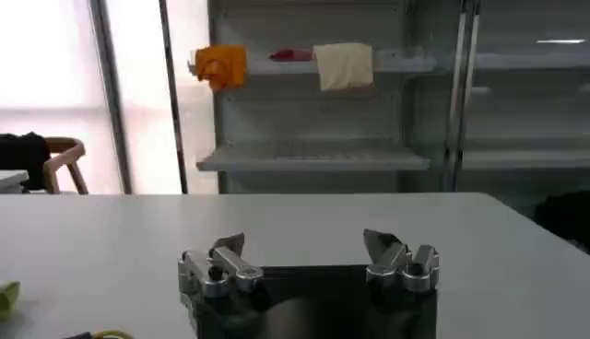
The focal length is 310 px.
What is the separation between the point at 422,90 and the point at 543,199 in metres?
0.834

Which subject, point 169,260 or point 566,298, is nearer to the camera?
point 566,298

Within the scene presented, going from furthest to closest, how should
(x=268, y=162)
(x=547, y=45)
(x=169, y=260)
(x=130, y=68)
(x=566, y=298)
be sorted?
(x=130, y=68)
(x=547, y=45)
(x=268, y=162)
(x=169, y=260)
(x=566, y=298)

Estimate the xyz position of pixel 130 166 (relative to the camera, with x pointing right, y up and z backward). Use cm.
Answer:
(-104.8, 5.7, -189.1)

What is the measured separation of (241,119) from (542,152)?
1.330 metres

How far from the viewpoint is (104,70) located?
1734 mm

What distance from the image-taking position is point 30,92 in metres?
1.817

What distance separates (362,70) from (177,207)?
0.808 metres

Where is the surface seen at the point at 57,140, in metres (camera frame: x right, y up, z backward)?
(-1.375, 0.199, -1.722)

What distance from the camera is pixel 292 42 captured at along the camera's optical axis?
4.765 ft

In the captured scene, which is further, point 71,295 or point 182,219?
point 182,219

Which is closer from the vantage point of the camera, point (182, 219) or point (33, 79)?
point (182, 219)

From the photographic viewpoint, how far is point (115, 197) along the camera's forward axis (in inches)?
25.65

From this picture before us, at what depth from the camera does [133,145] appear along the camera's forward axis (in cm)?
185.1

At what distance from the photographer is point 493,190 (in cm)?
151.1

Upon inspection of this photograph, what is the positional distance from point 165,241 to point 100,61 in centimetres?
173.8

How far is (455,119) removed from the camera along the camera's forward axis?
1010 mm

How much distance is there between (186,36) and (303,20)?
66.4 centimetres

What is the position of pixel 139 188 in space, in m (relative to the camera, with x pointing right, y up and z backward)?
(-1.007, -0.082, -1.925)

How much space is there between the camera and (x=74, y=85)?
1789mm

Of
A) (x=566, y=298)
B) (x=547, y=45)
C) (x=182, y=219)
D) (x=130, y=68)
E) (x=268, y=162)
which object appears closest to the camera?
(x=566, y=298)

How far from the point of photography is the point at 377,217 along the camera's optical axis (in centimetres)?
52.8

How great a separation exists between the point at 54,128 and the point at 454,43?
2203mm
